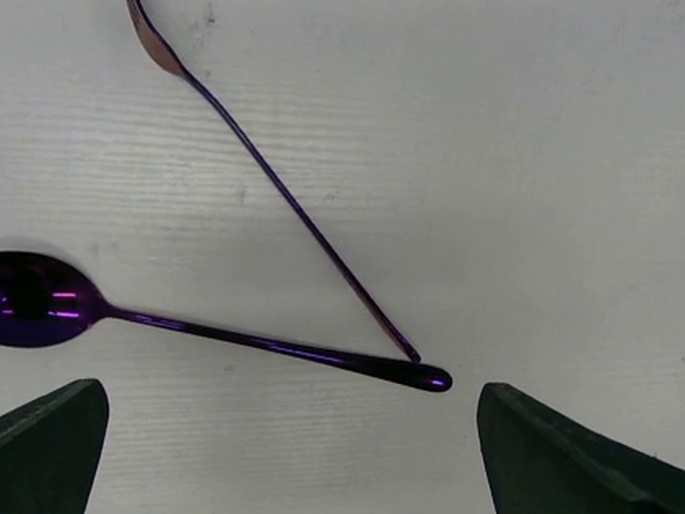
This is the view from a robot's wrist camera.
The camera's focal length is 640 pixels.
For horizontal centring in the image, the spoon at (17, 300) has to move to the right.
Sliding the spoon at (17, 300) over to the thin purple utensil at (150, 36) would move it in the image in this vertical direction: up.
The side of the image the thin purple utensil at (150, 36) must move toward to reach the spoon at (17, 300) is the left.
